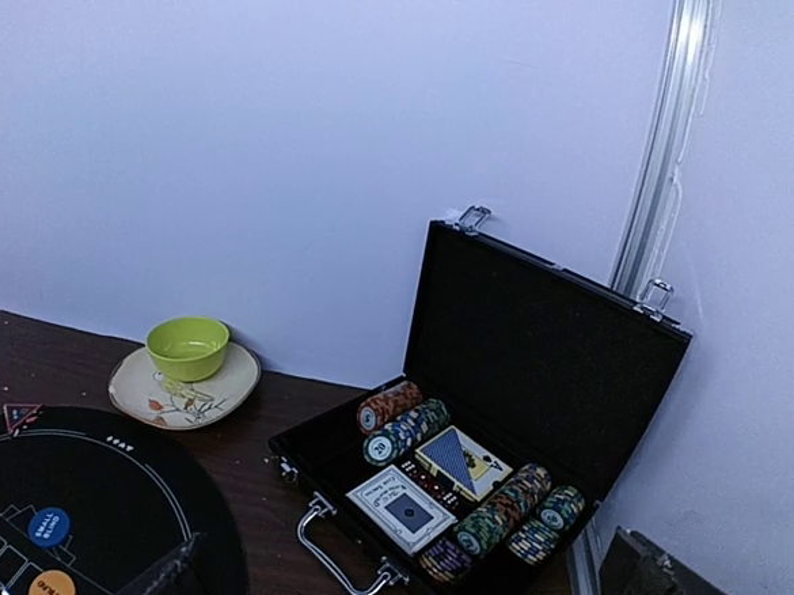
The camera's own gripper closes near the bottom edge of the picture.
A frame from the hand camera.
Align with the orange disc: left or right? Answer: left
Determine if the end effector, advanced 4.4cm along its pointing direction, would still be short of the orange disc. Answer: yes
